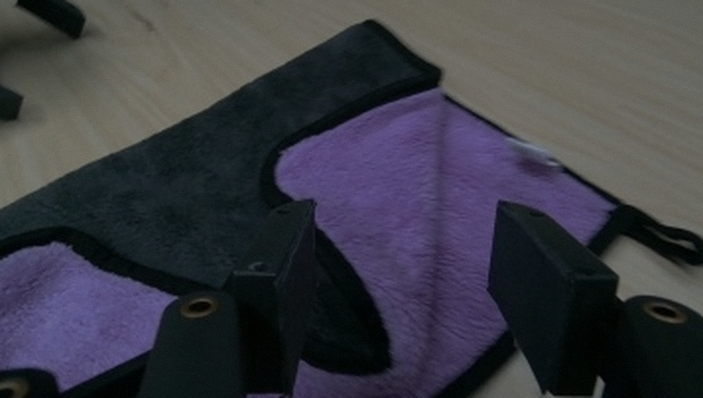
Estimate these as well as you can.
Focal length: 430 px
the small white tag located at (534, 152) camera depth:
205 mm.
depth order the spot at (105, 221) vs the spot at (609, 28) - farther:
The spot at (609, 28).
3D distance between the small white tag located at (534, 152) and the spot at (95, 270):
201 mm.
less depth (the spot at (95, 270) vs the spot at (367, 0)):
The spot at (95, 270).
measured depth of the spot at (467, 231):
192 mm.
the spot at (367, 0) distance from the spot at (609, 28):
177 mm.
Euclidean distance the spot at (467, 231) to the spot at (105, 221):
160 mm.
